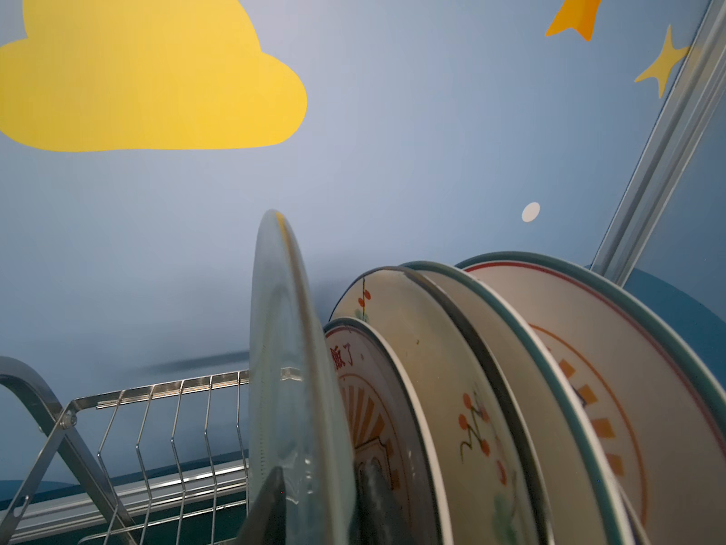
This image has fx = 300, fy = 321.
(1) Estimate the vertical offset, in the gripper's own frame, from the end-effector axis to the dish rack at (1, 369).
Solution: The gripper should go 2.9 centimetres down.
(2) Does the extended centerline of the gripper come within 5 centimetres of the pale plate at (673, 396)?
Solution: No.
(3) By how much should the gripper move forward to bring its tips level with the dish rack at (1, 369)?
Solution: That'd be 8.0 centimetres.
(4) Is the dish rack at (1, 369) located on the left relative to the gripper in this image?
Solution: Yes.
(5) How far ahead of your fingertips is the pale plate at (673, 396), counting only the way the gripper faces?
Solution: About 0.9 centimetres.
